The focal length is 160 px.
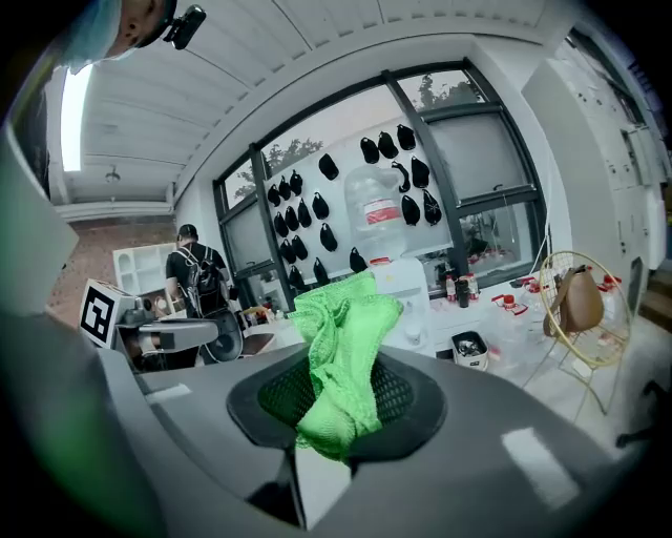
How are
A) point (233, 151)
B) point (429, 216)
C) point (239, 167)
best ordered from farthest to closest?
point (239, 167)
point (233, 151)
point (429, 216)

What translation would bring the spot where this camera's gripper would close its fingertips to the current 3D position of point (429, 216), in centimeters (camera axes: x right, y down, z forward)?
(72.9, -43.4, 100.8)

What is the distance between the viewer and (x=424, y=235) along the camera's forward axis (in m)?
1.193

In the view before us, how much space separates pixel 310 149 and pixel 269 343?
191.5 cm

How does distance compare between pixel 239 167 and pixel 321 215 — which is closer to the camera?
pixel 321 215

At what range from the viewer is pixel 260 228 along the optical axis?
1689mm

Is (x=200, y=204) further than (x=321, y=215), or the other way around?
(x=200, y=204)

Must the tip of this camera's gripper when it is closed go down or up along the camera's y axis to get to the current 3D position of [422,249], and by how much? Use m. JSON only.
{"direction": "up", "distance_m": 0.184}

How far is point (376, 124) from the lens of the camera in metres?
1.126

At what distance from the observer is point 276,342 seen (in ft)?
4.967

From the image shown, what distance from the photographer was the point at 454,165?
948 mm

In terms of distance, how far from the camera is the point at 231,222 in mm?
1876

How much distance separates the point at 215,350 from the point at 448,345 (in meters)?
1.889

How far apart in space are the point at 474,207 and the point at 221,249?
285.8 centimetres

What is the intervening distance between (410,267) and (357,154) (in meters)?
1.165

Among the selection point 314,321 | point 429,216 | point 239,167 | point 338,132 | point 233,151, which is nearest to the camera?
point 314,321

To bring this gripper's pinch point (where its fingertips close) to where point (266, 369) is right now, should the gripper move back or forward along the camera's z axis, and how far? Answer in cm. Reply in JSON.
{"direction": "back", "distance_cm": 4.7}

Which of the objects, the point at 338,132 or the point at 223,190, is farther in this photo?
the point at 223,190

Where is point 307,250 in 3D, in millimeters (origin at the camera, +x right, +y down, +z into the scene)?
(-315, -150, 1583)

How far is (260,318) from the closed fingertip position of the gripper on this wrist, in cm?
194.5

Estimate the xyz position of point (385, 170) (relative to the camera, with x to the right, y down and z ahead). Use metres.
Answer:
(0.221, -0.438, 0.653)

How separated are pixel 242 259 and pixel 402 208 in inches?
77.07

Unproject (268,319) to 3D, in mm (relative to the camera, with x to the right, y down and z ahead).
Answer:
(-774, 605, 1618)

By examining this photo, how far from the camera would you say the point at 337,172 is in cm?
133.5

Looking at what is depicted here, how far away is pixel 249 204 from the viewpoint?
5.469 ft

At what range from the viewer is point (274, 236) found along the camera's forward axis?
1.630 metres

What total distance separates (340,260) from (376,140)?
3.737 ft
